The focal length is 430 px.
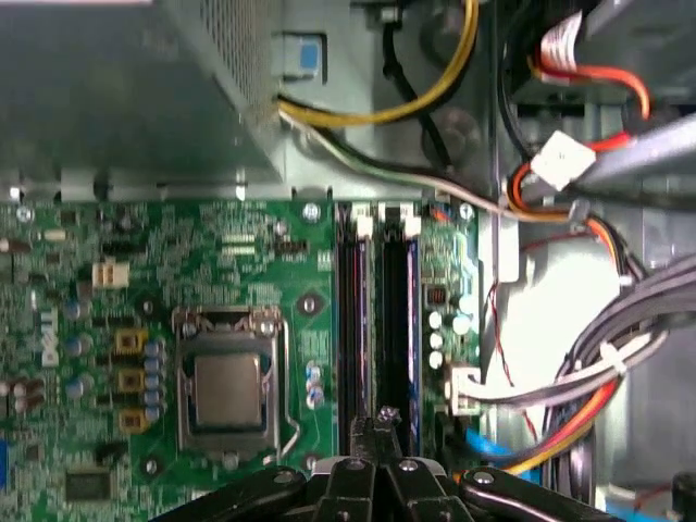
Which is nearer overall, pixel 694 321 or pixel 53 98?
pixel 53 98

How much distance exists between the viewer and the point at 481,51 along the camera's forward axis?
0.212 m

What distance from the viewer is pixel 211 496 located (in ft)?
0.284

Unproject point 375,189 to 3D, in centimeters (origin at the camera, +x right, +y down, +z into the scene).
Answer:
(1.4, -3.8, 21.1)

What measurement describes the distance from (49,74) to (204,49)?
0.032m

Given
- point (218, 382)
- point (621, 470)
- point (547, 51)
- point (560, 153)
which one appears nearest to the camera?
point (560, 153)

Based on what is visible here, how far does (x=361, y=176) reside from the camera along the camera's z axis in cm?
21.1

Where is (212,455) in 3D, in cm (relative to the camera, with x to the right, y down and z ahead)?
(-6.3, 8.8, 20.0)

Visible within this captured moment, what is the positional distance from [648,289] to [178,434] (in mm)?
201

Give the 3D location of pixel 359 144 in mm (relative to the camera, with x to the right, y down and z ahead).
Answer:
(6, -60, 212)

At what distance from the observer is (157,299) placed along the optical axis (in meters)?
0.200

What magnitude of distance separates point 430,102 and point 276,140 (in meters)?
0.065

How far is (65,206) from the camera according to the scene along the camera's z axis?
199 mm

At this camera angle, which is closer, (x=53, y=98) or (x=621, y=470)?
(x=53, y=98)

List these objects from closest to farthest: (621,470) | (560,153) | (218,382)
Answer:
(560,153) < (218,382) < (621,470)

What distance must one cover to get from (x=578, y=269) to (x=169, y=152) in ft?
0.654

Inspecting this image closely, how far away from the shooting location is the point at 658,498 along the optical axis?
215mm

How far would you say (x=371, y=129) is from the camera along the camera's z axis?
0.698ft

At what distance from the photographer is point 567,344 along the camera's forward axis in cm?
22.2

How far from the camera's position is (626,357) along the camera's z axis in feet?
0.497

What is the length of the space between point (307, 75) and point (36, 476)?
0.230m

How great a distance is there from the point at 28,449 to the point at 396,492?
7.62 inches

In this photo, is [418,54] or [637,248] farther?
[418,54]
